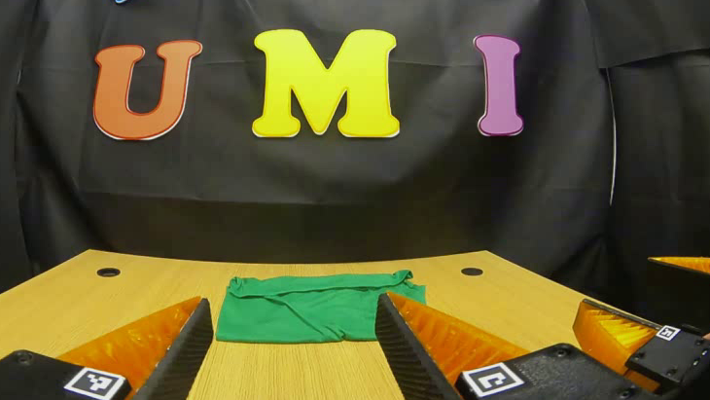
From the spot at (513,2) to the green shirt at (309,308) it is 110 centimeters.
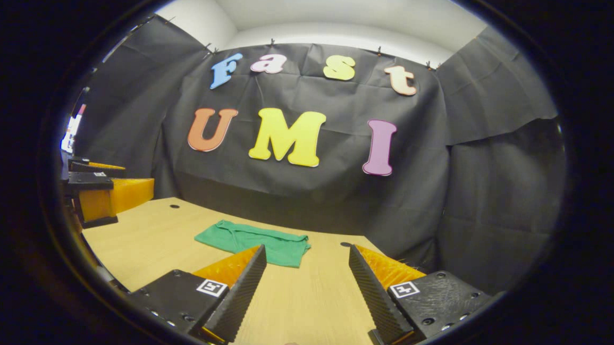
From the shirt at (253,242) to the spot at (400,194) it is 72 centimeters.
